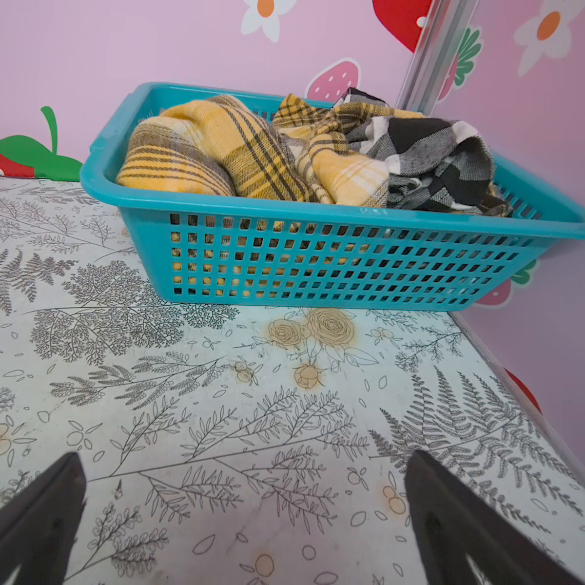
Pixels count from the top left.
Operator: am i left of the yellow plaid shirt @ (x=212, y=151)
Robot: no
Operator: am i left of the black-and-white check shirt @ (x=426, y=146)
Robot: yes
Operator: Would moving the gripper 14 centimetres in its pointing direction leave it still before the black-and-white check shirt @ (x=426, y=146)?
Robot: yes
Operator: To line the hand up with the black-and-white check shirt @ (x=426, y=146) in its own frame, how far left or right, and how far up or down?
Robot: Shift 0.141 metres to the right and 0.063 metres up.
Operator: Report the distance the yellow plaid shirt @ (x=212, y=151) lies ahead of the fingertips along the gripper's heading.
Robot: I'd say 0.192 metres.
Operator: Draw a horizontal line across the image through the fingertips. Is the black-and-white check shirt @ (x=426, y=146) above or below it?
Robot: The black-and-white check shirt @ (x=426, y=146) appears above the fingertips in the image.
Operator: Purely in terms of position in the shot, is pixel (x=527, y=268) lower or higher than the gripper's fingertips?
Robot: In the shot, pixel (x=527, y=268) appears higher than the gripper's fingertips.
